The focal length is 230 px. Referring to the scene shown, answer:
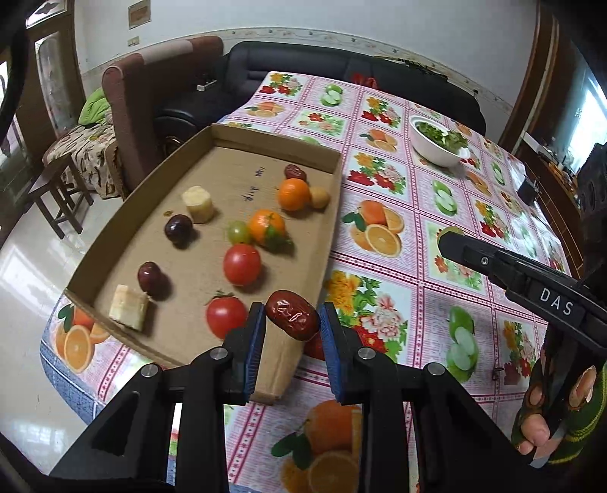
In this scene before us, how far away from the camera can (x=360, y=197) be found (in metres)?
0.30

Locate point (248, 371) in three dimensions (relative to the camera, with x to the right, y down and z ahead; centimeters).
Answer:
(-1.5, 4.1, 7.0)

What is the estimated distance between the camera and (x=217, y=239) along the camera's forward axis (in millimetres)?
228

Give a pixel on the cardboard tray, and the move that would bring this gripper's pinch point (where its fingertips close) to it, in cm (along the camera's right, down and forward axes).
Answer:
(114,243), offset (-18.4, -4.0, 6.2)

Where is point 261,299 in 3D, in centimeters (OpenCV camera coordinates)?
(-2.6, 4.4, 19.7)

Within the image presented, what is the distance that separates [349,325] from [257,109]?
454mm

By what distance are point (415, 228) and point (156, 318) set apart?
12.24 inches

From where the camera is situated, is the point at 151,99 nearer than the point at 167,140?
Yes

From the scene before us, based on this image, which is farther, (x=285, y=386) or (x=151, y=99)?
(x=151, y=99)

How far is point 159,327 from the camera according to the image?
0.549 feet

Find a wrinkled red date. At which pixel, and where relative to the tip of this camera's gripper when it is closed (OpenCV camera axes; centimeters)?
[291, 317], offset (0.0, 0.0, -1.8)

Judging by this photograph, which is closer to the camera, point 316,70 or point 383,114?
point 383,114

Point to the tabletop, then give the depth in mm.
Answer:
(417, 273), 236 mm

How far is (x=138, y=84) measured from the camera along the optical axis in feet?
2.56

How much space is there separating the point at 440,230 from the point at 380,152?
18.4cm

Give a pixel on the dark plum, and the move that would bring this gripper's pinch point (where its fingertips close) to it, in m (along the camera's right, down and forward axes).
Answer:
(149, 278), offset (-0.119, -0.010, 0.038)

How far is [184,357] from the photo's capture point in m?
0.16

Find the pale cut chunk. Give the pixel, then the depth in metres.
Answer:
[129, 307], 0.149 metres

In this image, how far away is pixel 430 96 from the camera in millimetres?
1073

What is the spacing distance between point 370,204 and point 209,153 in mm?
247

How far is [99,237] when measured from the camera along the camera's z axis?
0.17 meters

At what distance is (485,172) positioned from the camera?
0.42m

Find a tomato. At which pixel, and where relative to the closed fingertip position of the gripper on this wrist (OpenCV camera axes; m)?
[226, 317], offset (-0.046, 0.014, 0.026)
